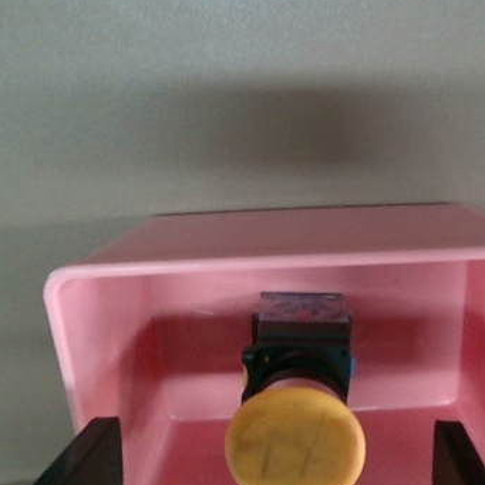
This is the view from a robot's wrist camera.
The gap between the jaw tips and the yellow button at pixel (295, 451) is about 17 millimetres.
